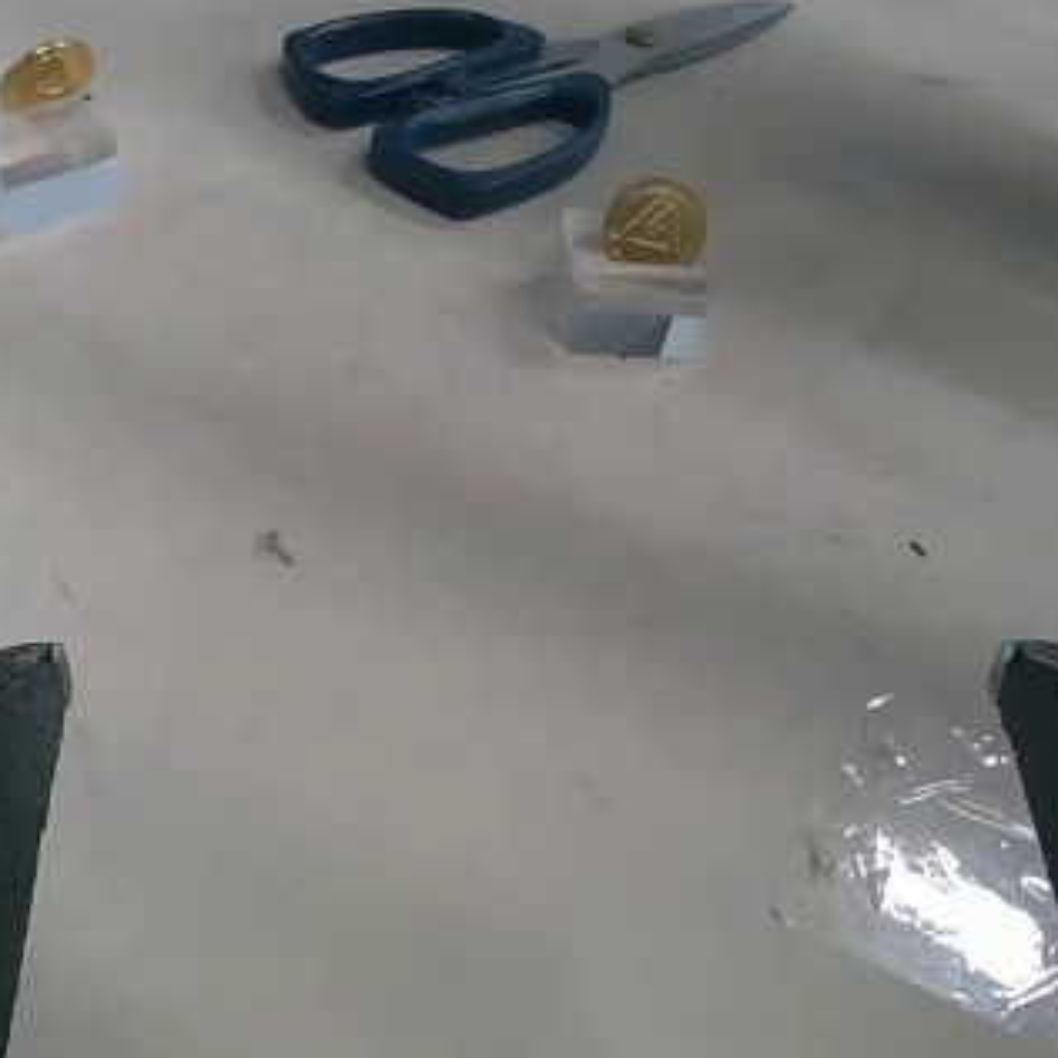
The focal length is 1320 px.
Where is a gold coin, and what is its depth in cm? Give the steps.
Pixel: (661, 215)
Endpoints: (604, 220), (704, 220)
Size in pixels = 704 - 604 = 100 px
Actual size ≈ 2.3 cm
Depth = focal length * actual size / size in pixels = 1320 * 2.3 / 100 = 30.4 cm
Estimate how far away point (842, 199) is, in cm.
34.7
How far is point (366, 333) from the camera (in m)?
0.28
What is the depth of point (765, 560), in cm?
26.1
